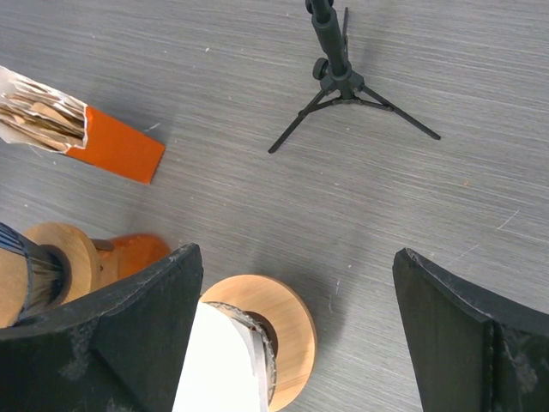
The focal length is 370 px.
Subtracting the depth of the spot at pixel column 27, row 310 from that of the spot at pixel column 353, row 218 gives 5 inches.
The distance separating the spot at pixel column 272, row 314 and the spot at pixel column 341, row 88 is roughly 9 inches.
Checking the spot at pixel column 147, row 384 against the spot at pixel column 341, row 88, the one with less depth is the spot at pixel column 147, row 384.
The spot at pixel column 518, row 76 sits 14 inches from the camera.
